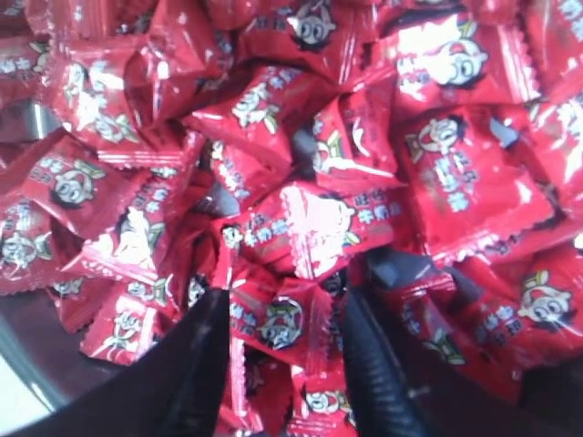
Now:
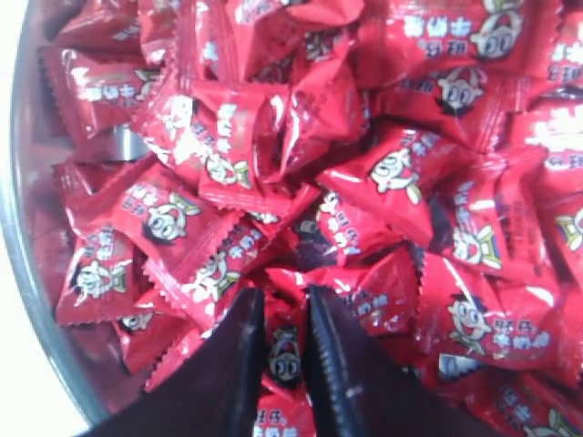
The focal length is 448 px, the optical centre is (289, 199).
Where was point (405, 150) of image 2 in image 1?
[262, 84]
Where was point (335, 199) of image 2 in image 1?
[221, 145]
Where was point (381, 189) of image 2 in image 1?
[242, 123]
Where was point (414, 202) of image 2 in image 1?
[272, 132]
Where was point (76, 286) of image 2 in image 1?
[4, 257]
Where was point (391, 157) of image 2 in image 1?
[249, 92]
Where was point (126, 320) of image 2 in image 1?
[56, 285]
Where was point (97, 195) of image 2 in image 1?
[9, 169]
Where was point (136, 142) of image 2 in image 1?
[46, 117]
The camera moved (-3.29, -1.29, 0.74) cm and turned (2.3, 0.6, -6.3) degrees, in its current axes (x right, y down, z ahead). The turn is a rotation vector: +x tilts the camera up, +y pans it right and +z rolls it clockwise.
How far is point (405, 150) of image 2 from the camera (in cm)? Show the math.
Same point in image 1: (262, 84)
Lens distortion: small
Corrected for the turn = (262, 84) rotated by (-2.3, -0.6, 6.3) degrees = (269, 100)
Disparity in x = 269 - 405 = -136 px
Pixels from centre = 269 - 289 = -20 px
Depth = (focal length · move right - pixels from centre · move ahead) / disparity = (448 · (-3.29) - (-20) · 0.74) / (-136) = (-1473.92 - (-14.8)) / (-136) = -1459.12 / (-136) = 10.7 cm
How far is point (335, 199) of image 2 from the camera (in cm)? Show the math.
Same point in image 1: (221, 145)
Lens distortion: small
Corrected for the turn = (221, 145) rotated by (-2.3, -0.6, 6.3) degrees = (222, 156)
Disparity in x = 222 - 335 = -113 px
Pixels from centre = 222 - 289 = -67 px
Depth = (focal length · move right - pixels from centre · move ahead) / disparity = (448 · (-3.29) - (-67) · 0.74) / (-113) = (-1473.92 - (-49.58)) / (-113) = -1424.34 / (-113) = 12.6 cm
